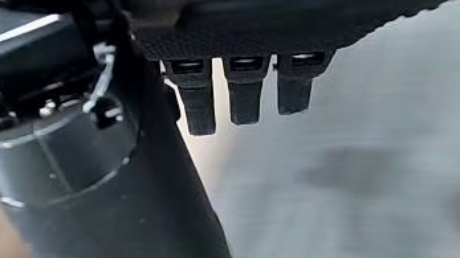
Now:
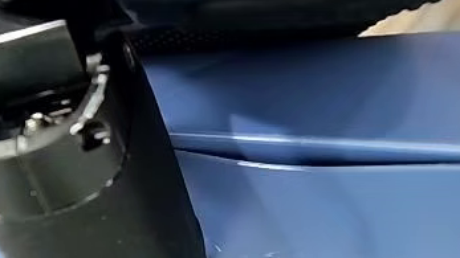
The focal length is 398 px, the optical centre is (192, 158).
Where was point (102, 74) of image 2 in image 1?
moved
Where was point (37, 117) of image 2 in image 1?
moved
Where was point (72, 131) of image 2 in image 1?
moved
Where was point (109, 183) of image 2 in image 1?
moved
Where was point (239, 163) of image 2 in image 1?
moved
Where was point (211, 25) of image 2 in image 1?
on the gripper
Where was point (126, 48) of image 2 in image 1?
on the gripper
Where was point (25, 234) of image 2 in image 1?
on the gripper
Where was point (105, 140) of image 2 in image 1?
moved
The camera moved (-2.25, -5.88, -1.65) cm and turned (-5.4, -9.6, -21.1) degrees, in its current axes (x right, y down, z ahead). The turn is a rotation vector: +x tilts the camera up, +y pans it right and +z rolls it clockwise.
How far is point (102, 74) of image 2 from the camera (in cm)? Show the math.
In image 1: it moved, so can't triangulate
Depth: about 5.9 cm
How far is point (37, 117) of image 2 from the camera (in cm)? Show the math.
In image 1: it moved, so can't triangulate
Depth: about 5.9 cm
